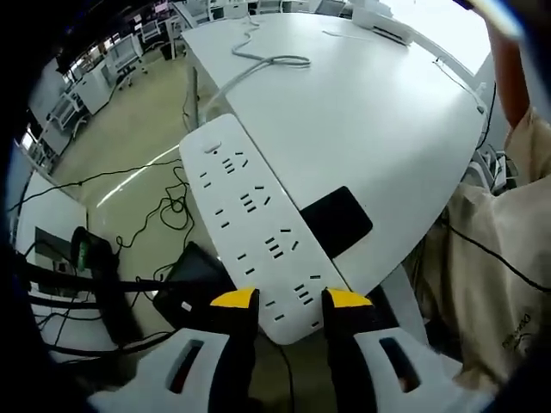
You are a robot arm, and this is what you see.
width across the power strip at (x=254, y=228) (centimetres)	7.2
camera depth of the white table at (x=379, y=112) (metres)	0.223
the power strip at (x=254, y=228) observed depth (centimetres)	13.8
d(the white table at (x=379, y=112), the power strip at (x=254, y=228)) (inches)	9.7
